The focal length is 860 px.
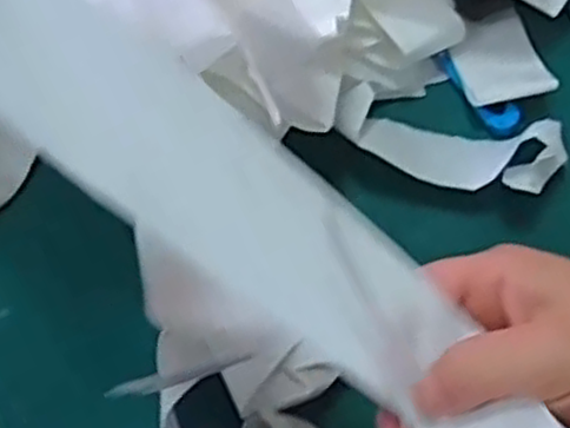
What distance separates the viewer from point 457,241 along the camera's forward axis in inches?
18.75

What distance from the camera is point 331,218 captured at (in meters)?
0.27

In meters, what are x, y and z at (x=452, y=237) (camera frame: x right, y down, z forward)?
(0.093, 0.013, 0.475)

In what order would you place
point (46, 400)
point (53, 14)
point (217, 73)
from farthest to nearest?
point (46, 400), point (217, 73), point (53, 14)

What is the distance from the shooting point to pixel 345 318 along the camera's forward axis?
0.26 metres

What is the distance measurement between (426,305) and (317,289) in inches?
1.70

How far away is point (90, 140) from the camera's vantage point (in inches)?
9.70

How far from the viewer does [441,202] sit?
473 mm

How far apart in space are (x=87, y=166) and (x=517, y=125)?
0.30m

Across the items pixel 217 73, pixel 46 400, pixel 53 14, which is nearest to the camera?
pixel 53 14

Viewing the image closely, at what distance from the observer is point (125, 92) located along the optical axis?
9.79 inches

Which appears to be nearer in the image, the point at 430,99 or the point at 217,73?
the point at 217,73

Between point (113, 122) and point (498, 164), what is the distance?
26.1 centimetres

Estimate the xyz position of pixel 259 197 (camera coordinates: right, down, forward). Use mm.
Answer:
(-8, -5, 257)

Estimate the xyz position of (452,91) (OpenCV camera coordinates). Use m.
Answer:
(0.096, -0.069, 0.494)

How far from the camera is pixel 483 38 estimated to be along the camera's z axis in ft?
1.64

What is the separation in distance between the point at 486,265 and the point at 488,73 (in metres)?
0.22

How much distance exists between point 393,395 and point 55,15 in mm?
150

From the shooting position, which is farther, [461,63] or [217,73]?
[461,63]

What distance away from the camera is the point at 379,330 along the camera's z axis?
266 mm

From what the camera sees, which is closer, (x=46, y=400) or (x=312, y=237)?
(x=312, y=237)

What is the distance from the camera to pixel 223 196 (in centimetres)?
25.5

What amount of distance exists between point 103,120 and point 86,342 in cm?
27.2
